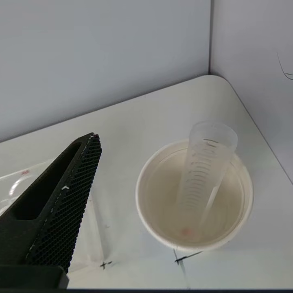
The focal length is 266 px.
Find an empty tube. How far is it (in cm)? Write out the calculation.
Position in the image: (204, 170)
Endpoints: (182, 173), (219, 184)
Apparent size = √((219 − 182)² + (184 − 173)²) = 39 px
True size ≈ 2.7 cm
Depth = focal length × true size / apparent size = 266 × 2.7 / 39 = 18.4 cm
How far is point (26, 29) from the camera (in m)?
0.235
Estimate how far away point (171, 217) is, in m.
0.181
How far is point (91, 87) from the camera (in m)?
0.314
